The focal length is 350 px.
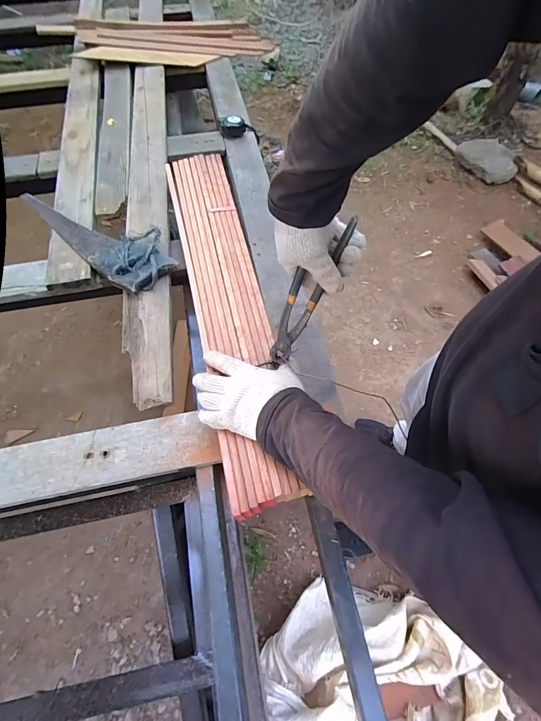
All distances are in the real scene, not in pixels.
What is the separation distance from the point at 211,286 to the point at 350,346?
39.28 inches

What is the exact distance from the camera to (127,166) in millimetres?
899

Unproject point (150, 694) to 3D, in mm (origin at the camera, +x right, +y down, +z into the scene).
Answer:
(-179, 495, 518)

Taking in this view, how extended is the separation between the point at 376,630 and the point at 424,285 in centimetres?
138.0

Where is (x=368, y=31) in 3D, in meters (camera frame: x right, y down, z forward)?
(0.070, -0.234, 0.248)

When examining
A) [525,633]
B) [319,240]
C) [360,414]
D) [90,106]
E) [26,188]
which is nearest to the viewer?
[525,633]

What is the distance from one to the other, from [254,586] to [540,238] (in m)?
2.012

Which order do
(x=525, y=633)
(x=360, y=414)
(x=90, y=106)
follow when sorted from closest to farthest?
1. (x=525, y=633)
2. (x=90, y=106)
3. (x=360, y=414)

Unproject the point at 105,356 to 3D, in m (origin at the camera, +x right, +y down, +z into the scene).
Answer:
(-0.708, -0.018, 1.500)

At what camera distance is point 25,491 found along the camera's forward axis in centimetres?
52.4

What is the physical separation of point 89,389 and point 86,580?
2.279 ft

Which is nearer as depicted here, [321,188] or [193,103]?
[321,188]

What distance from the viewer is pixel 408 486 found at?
0.890 ft

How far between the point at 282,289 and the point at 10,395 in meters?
1.428

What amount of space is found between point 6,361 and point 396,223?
2054 mm

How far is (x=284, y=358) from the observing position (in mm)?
517

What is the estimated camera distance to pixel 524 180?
6.747ft

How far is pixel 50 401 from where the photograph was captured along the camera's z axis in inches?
57.99

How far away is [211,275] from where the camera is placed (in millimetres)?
632

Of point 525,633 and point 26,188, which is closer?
point 525,633

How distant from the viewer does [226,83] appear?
1.153 metres

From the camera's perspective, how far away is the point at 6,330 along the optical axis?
1.630 metres

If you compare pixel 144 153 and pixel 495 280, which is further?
pixel 495 280
